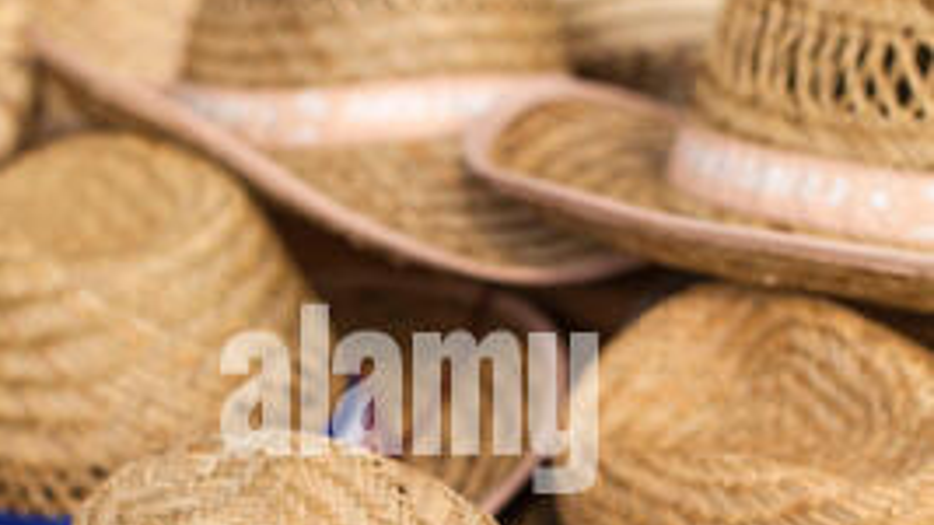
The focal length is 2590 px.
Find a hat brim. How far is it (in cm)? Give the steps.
Location: (365, 190)
Opposite edges: (36, 43), (617, 274)
Size in pixels = √((617 − 36)² + (274 − 43)²) = 625 px
Actual size ≈ 23.7 cm
Depth = focal length × actual size / size in pixels = 2590 × 23.7 / 625 = 98.2 cm
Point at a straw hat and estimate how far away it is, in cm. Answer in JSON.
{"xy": [365, 47], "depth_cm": 98.5}
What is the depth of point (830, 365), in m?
0.888
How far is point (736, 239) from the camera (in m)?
0.877
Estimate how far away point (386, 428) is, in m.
1.002
